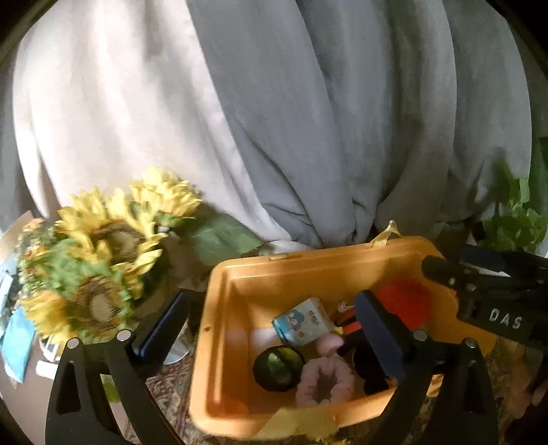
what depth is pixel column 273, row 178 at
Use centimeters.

roughly 33.8 centimeters

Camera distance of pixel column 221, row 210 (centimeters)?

roughly 29.2 centimeters

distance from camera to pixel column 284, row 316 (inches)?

roughly 10.4 inches

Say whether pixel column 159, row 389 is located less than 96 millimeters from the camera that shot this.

nope

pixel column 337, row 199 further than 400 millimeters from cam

nope

